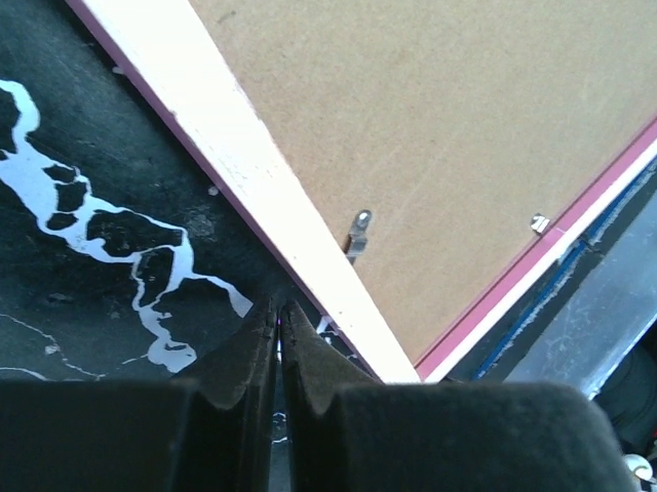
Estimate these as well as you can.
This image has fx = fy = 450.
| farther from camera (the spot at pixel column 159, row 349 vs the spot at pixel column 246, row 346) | The spot at pixel column 159, row 349 |
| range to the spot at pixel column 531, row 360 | 15.9 inches |
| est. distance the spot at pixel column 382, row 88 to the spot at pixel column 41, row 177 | 3.6 inches |
